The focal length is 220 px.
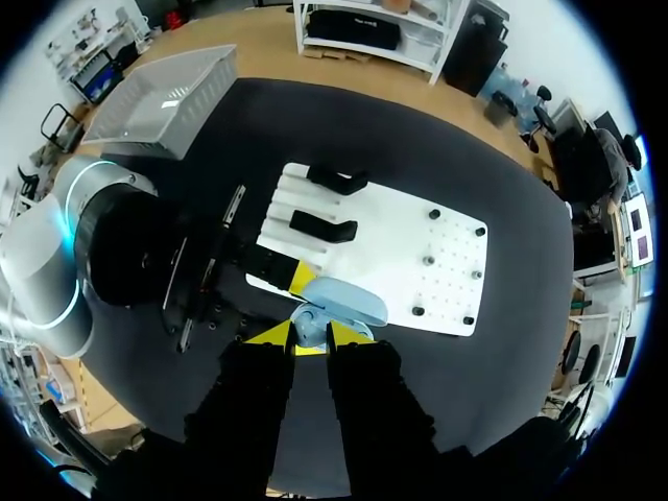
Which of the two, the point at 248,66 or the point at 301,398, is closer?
the point at 301,398

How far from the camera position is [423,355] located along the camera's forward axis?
224mm

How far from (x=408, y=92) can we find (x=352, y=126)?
1481 mm

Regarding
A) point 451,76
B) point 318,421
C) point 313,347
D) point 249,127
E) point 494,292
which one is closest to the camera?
point 313,347

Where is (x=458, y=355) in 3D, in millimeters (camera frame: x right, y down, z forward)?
(183, 147, 221)

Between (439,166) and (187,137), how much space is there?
38.5 cm

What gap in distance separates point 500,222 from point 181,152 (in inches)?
20.00

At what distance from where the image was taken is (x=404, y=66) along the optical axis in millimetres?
1333

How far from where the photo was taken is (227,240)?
0.136 metres

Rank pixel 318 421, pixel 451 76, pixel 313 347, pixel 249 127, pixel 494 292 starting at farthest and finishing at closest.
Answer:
pixel 451 76 → pixel 249 127 → pixel 494 292 → pixel 318 421 → pixel 313 347

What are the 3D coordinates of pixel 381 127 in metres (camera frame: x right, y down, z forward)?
(0.093, -0.174, 0.291)

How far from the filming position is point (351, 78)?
1276 millimetres

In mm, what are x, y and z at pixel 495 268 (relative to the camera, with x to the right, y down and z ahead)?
(255, 36, 245)

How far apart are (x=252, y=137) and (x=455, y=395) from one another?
18.53 inches

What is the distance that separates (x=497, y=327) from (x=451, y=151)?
0.278 metres

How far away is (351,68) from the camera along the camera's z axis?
4.288 ft

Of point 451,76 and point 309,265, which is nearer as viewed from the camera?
point 309,265

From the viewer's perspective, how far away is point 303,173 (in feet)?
0.871

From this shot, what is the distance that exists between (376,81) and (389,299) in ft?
5.458

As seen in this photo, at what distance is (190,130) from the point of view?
0.887 ft

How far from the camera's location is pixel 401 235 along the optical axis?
25.0 centimetres

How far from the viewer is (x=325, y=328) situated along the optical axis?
12.0cm
